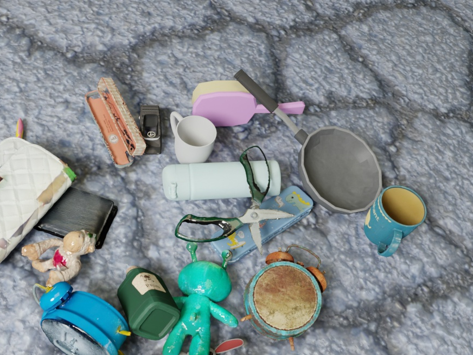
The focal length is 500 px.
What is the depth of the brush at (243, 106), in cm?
99.0
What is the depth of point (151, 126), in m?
0.910
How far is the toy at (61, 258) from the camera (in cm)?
76.4
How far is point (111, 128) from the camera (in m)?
0.911
